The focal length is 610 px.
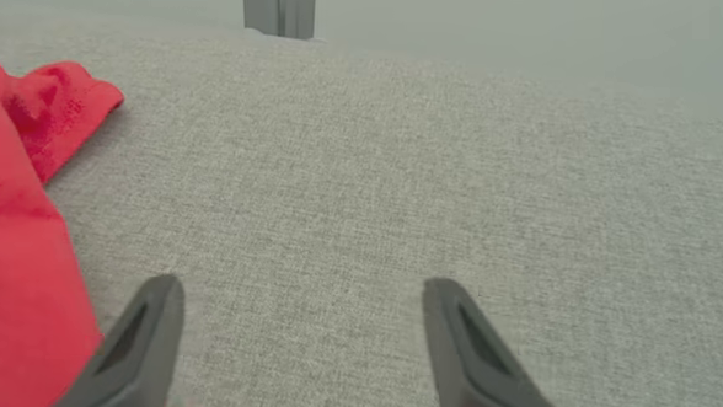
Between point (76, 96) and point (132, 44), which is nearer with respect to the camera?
point (76, 96)

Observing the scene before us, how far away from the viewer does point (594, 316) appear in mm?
194

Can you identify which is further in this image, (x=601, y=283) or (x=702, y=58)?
(x=702, y=58)

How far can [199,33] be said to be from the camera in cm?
35.0

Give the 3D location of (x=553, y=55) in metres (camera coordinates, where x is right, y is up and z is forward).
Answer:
(0.188, 0.146, 0.645)

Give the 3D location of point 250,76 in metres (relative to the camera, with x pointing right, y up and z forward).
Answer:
(-0.056, 0.062, 0.299)

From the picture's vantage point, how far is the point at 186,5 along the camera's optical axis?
0.654 metres

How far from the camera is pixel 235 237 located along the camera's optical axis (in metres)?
0.200

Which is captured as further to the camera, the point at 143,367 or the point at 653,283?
the point at 653,283

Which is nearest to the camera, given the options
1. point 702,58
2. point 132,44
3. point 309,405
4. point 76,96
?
point 309,405

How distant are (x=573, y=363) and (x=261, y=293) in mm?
92

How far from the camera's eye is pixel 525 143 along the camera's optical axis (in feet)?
0.899

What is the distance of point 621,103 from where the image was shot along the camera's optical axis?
1.060ft

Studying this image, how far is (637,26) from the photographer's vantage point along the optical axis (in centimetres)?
62.0

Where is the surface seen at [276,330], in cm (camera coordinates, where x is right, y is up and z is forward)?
(-2.5, -3.7, 17.3)

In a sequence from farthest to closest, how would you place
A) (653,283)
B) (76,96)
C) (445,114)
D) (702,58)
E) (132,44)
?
1. (702,58)
2. (132,44)
3. (445,114)
4. (76,96)
5. (653,283)

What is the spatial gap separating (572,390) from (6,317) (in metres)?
0.150

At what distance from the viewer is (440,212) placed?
225 mm

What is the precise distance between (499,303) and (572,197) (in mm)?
70

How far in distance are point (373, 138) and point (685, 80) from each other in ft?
1.647

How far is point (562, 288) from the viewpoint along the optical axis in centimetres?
20.2

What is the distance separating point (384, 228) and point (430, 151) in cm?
5.6

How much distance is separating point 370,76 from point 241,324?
17.8 centimetres
